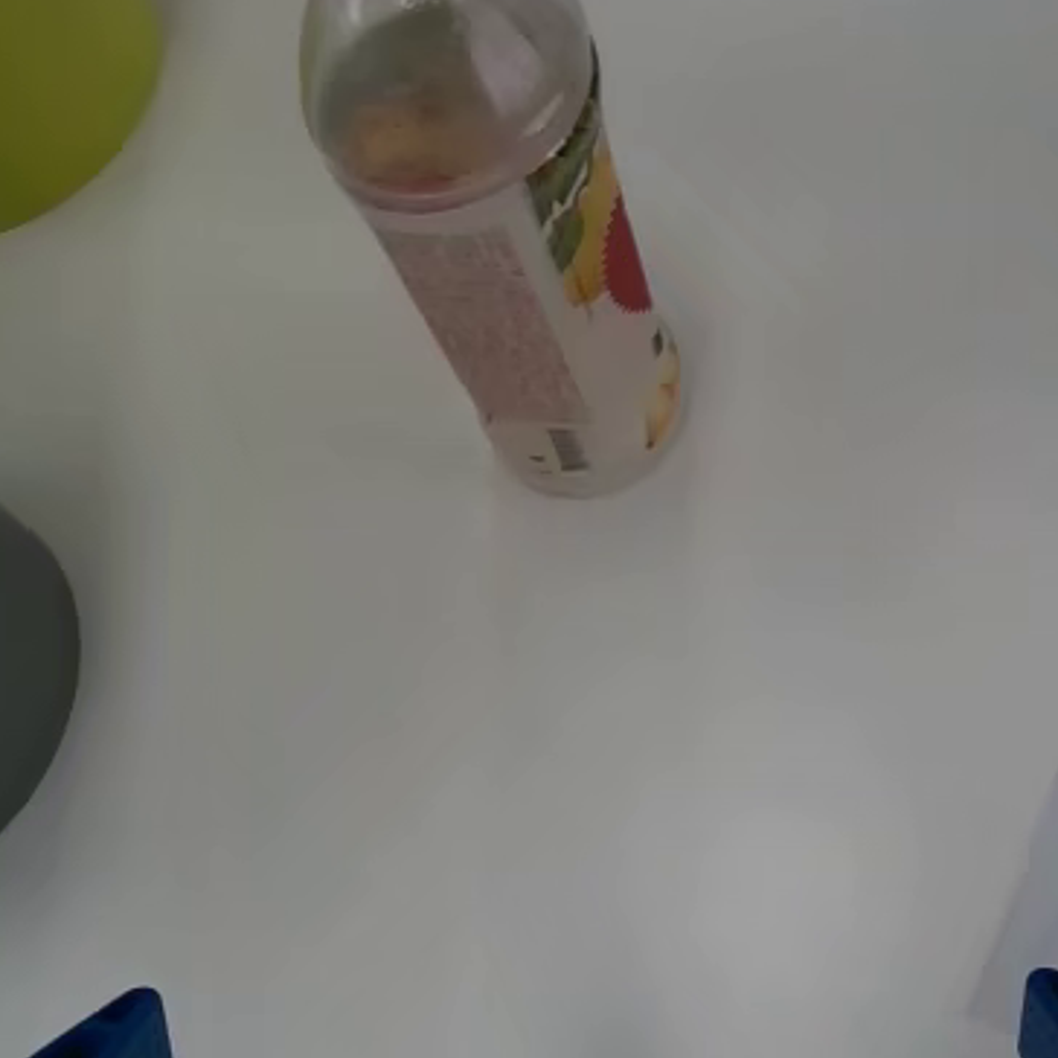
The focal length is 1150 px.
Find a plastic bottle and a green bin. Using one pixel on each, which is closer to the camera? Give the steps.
Plastic bottle: at (481, 219), depth ≈ 25.7 cm
Green bin: at (7, 4), depth ≈ 40.7 cm
Compare the depths: 25.7 < 40.7
Closer to the camera: plastic bottle
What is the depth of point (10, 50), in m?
0.417
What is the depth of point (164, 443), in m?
0.427
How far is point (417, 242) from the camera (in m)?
0.266
